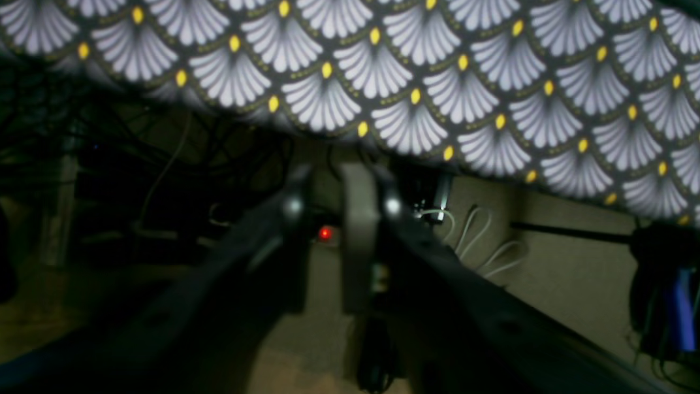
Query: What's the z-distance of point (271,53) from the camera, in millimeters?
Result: ~150 mm
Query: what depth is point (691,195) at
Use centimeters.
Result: ~17.6 cm
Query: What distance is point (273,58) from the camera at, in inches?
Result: ~5.9 in
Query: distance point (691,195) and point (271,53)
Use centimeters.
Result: ~20.6 cm
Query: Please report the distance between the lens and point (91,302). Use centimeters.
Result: ~86.3 cm
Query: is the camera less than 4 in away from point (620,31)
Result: No
